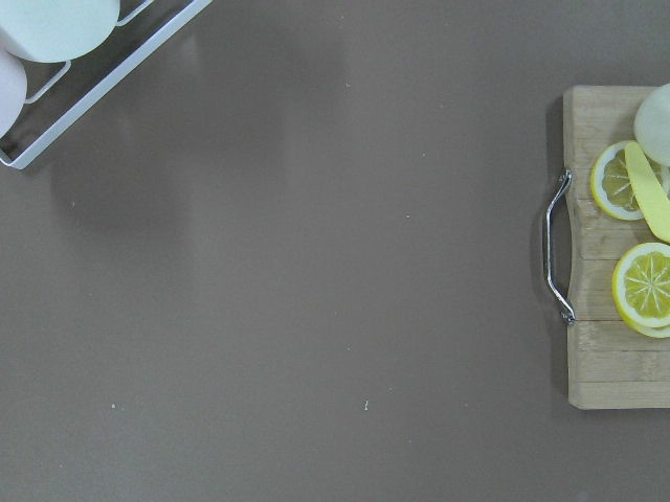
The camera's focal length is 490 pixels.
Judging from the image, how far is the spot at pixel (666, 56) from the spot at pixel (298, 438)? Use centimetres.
From the spot at pixel (666, 56) to the spot at pixel (298, 438) it is 41.1 cm.
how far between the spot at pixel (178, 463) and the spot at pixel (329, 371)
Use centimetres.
The distance of the spot at pixel (178, 463) from the spot at pixel (329, 371) is about 13.2 cm.
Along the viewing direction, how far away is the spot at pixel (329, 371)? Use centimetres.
The spot at pixel (329, 371) appears at a camera distance of 36.8 cm.
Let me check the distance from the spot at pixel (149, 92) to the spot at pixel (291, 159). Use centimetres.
A straight line from the spot at pixel (149, 92) to the spot at pixel (291, 159) would be 11.9 cm long.
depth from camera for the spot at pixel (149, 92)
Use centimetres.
The depth of the spot at pixel (149, 92) is 36.9 cm.
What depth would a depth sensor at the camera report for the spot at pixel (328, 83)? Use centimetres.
In this image, the depth of the spot at pixel (328, 83) is roughly 37.2 cm.
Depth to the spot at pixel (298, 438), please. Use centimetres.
In camera coordinates, the spot at pixel (298, 438) has a depth of 36.6 cm.
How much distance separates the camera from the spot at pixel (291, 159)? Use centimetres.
The camera is separated from the spot at pixel (291, 159) by 37.0 cm.
